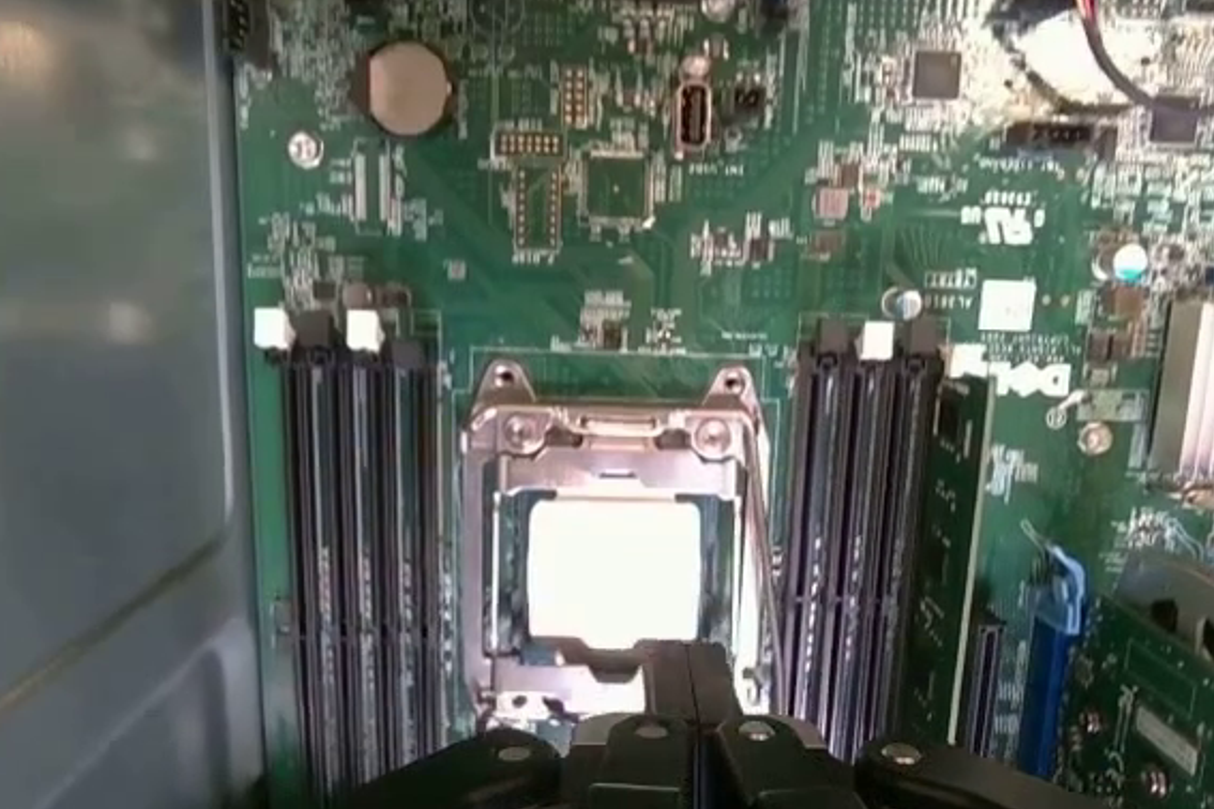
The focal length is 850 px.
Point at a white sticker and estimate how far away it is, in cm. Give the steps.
Pixel: (1005, 300)
Edge pixels: (979, 306), (1033, 306)
Apparent size = 1033 − 979 = 54 px
Real size ≈ 1.3 cm
Depth = focal length × real size ÷ apparent size = 850 × 1.3 ÷ 54 = 20.5 cm
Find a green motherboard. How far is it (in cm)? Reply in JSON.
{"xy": [872, 157], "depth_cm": 20.0}
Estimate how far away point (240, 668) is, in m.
0.217
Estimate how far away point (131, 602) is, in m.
0.164
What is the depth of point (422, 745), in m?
0.225
